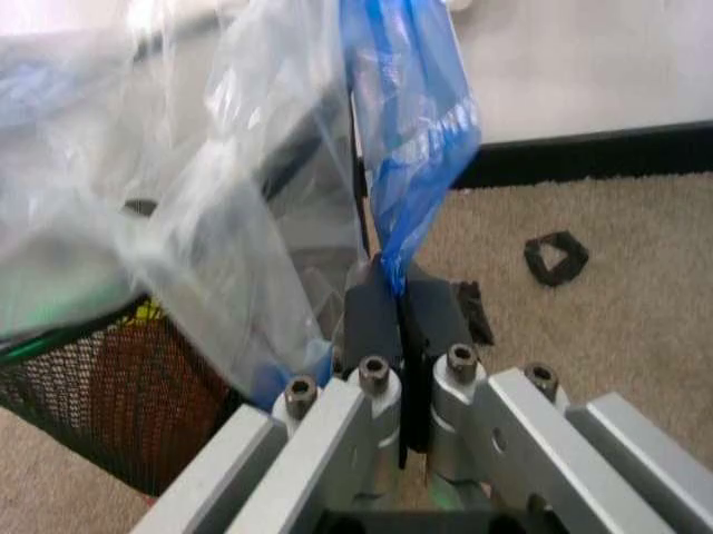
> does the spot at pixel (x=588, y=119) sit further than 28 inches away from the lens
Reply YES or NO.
NO
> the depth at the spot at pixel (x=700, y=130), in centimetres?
approximately 41.0 centimetres
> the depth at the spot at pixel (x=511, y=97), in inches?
approximately 17.3 inches
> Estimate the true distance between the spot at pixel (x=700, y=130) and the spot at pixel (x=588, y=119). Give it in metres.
approximately 0.117 metres
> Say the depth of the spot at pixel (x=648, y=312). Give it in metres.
approximately 0.348 metres
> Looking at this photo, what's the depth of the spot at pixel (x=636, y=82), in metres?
approximately 0.401 metres
